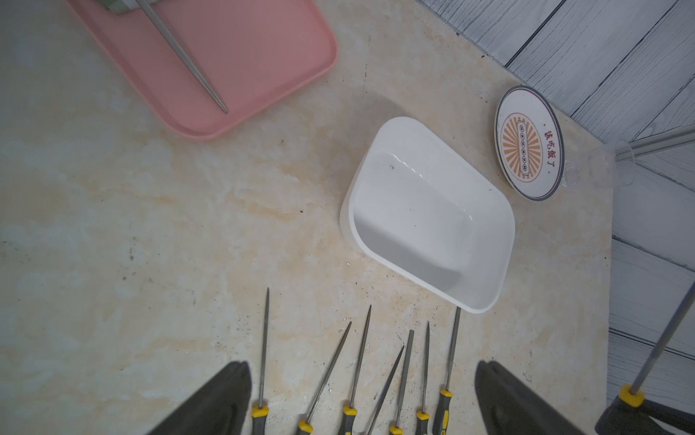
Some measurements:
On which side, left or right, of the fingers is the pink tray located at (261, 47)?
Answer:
left
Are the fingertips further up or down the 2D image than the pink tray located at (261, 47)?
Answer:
down
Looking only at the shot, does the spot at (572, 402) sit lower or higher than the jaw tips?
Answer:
lower
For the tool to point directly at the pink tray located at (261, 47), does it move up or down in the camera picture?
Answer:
up
